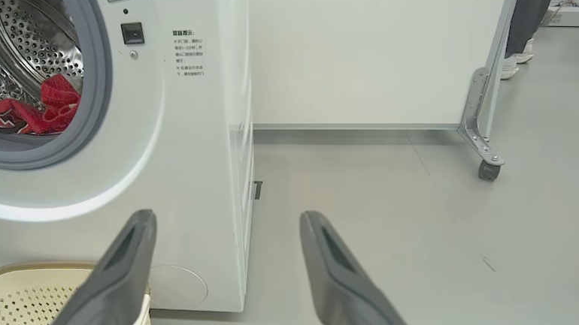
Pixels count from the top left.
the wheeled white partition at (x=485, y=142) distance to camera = 100.1 centimetres
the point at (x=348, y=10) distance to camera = 89.0 centimetres
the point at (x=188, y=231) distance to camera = 45.1 centimetres
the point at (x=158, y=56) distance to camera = 34.4 centimetres
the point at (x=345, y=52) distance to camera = 94.2 centimetres
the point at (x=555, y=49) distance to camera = 194.0 centimetres
